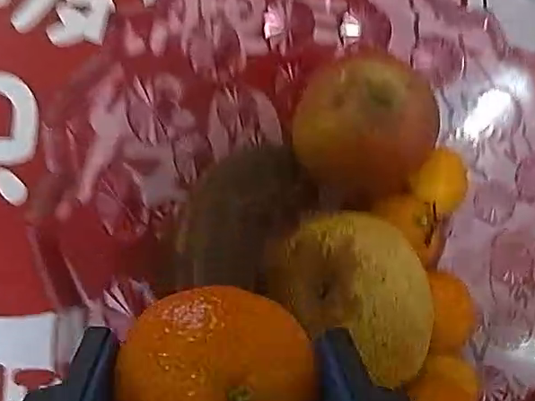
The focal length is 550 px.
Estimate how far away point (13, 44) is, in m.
0.27
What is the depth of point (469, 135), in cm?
27.1
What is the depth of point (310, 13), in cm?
25.2
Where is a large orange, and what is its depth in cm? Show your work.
Position in the image: (214, 379)
Edge pixels: (115, 392), (317, 392)
Span in pixels = 317 - 115 = 202 px
Actual span ≈ 3.9 cm
Depth = focal length · actual span / span in pixels = 550 · 3.9 / 202 = 10.6 cm
